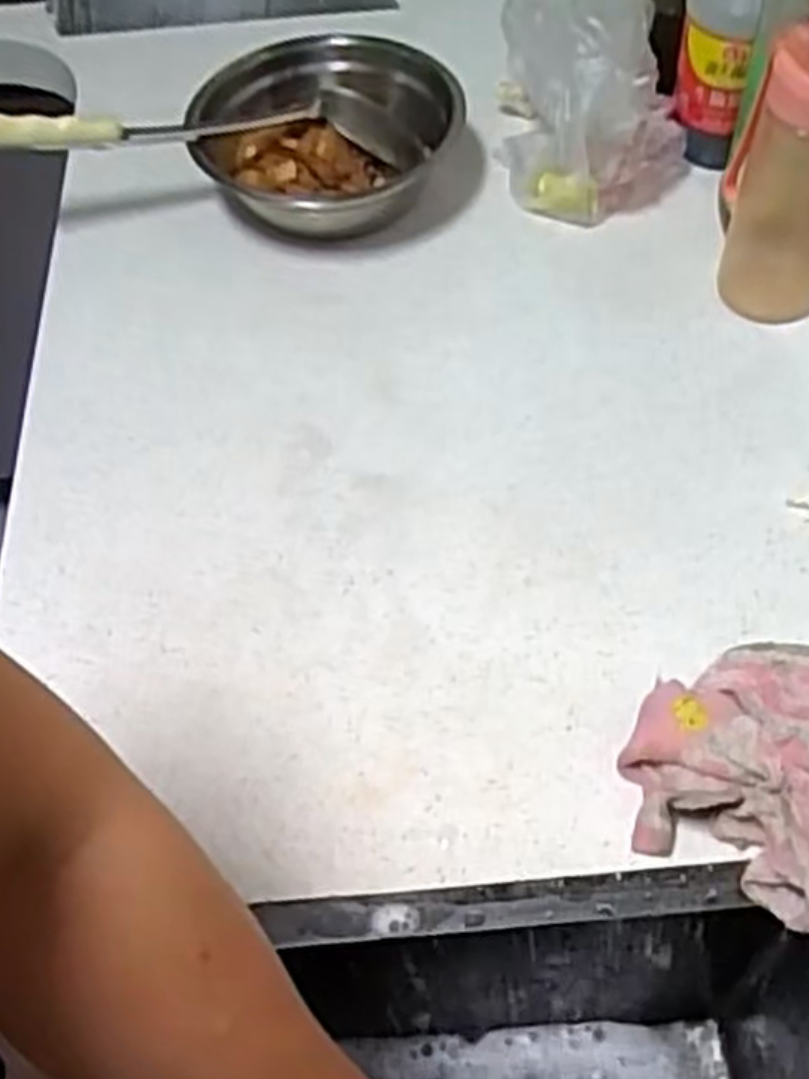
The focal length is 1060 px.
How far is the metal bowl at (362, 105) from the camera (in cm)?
84.1
